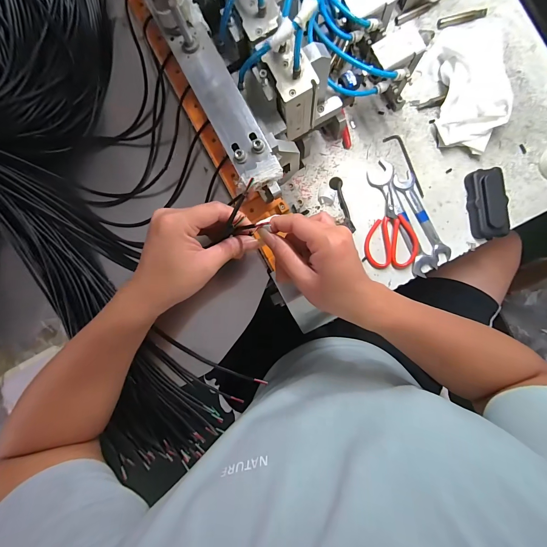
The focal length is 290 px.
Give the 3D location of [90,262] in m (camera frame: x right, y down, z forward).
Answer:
(-0.239, -0.015, 0.378)

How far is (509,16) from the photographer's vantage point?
0.459 m

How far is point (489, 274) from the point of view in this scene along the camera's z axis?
0.564 meters

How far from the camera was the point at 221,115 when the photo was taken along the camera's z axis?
285 millimetres

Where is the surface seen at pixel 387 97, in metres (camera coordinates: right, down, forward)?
(0.187, -0.289, 0.474)

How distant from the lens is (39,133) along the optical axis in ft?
1.153

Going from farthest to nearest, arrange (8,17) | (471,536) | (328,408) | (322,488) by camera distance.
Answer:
(8,17) → (328,408) → (322,488) → (471,536)

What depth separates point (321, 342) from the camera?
1.682 ft

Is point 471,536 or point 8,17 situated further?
point 8,17

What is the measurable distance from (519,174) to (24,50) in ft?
2.302

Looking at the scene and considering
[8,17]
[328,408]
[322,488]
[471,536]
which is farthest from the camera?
[8,17]

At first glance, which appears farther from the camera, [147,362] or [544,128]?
[544,128]

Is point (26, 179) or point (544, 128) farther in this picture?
point (544, 128)

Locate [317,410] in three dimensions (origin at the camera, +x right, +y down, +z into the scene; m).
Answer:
(0.045, 0.140, 0.296)

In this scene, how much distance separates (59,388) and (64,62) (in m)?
0.375

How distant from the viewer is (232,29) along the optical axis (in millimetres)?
315

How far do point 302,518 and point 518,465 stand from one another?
159 millimetres

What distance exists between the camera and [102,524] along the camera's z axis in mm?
228

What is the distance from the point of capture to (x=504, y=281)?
568mm

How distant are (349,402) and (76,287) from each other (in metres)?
0.349

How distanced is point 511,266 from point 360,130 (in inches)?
15.89

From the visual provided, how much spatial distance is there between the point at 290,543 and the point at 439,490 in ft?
0.352

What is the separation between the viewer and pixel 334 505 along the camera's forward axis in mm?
206
